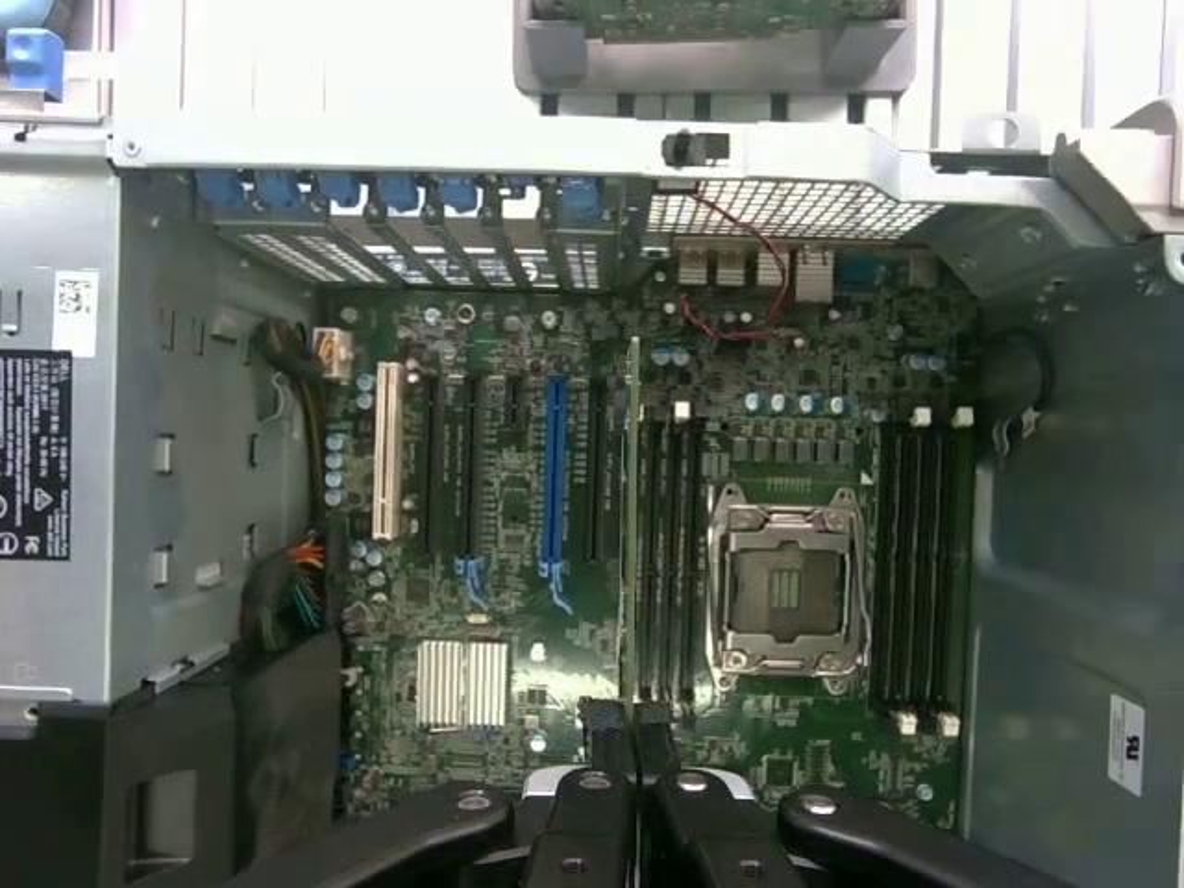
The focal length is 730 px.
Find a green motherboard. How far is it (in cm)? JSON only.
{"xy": [504, 583], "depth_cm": 36.4}
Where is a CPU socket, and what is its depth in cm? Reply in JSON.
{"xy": [787, 605], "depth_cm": 35.8}
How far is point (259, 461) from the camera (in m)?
0.32
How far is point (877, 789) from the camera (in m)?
0.36
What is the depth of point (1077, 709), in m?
0.28
